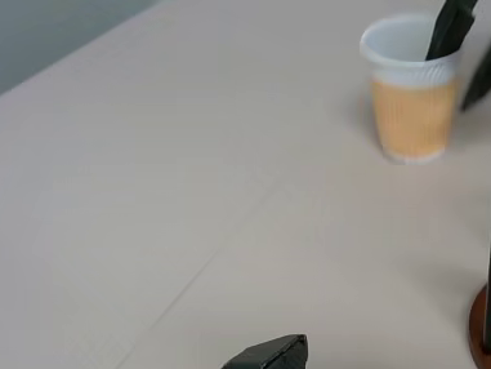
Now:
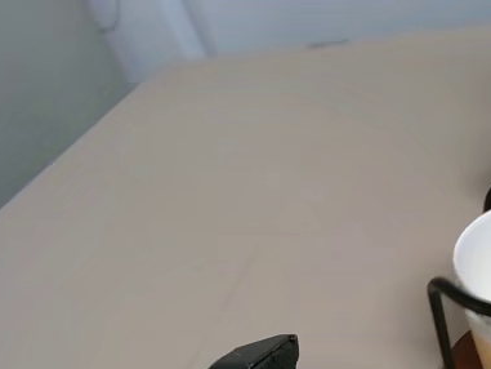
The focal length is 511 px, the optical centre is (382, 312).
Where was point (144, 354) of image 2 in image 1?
[155, 232]
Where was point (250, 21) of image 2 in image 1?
out of view
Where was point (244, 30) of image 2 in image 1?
out of view
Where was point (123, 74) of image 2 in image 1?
out of view
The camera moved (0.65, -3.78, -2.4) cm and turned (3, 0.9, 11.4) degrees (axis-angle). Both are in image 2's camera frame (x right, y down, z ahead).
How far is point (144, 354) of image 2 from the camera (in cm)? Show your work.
In image 1: (155, 232)
Lens distortion: small
Without the rotation = (155, 232) rotated by (-3, -0.9, -11.4) degrees = (138, 306)
Shift in y = 306 − 354 = -48 px
Pixels from centre = 306 − 312 = -6 px
Depth = (focal length × move down − pixels from centre × move ahead) ÷ shift = (511 × (-3.78) − (-6) × (-2.4)) ÷ (-48) = (-1931.58 − 14.4) ÷ (-48) = -1945.98 ÷ (-48) = 40.5 cm
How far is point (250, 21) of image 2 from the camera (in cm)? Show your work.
In image 1: out of view, so can't triangulate
Depth by eye ≈ 87.2 cm
